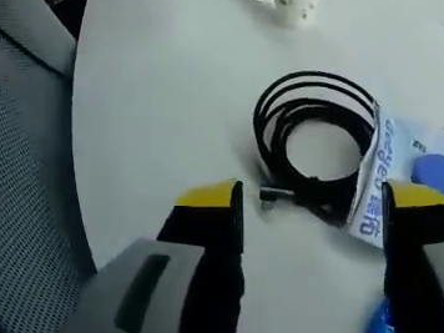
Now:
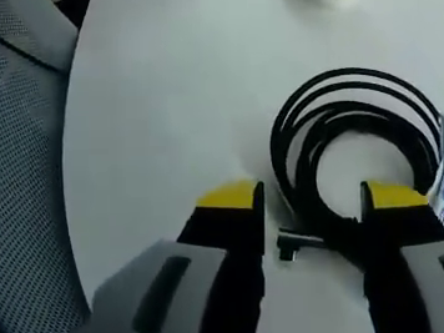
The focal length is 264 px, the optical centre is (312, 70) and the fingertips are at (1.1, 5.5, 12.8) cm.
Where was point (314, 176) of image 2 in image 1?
[284, 148]
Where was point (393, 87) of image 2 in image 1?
[342, 86]
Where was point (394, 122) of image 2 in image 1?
[344, 113]
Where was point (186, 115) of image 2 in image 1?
[179, 112]
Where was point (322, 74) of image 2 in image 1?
[286, 75]
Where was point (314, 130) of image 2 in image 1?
[283, 117]
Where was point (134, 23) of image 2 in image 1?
[128, 37]
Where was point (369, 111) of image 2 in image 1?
[324, 105]
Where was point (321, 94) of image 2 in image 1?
[286, 90]
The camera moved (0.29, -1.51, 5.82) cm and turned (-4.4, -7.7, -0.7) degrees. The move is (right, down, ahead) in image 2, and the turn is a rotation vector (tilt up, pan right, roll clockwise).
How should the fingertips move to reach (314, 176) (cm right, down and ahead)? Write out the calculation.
Same point in image 1: (284, 148)
Lens distortion: small
Corrected for the turn = (284, 148) rotated by (4.4, 7.7, 0.7) degrees = (319, 126)
Parallax in y = 126 - 176 = -50 px
Pixels from centre = 126 - 70 = 56 px
Depth = (focal length * move down - pixels from centre * move ahead) / parallax = (264 * (-1.51) - 56 * 5.82) / (-50) = (-398.64 - 325.92) / (-50) = -724.56 / (-50) = 14.5 cm
Right of the camera ~ 0.1 cm
Down from the camera ~ 6.1 cm
Offset = (right, down, depth) - fingertips = (0.1, 6.1, 14.5) - (1.1, 5.5, 12.8) = (-1.0, 0.6, 1.7) cm
Between the fingers? no
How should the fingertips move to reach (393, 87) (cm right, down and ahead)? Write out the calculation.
Same point in image 1: (342, 86)
Lens distortion: too large to triangulate
Estimated depth ~ 20.8 cm
Right of the camera ~ 6.6 cm
Down from the camera ~ 1.4 cm
Offset = (right, down, depth) - fingertips = (6.6, 1.4, 20.8) - (1.1, 5.5, 12.8) = (5.5, -4.1, 8.0) cm
Between the fingers? no
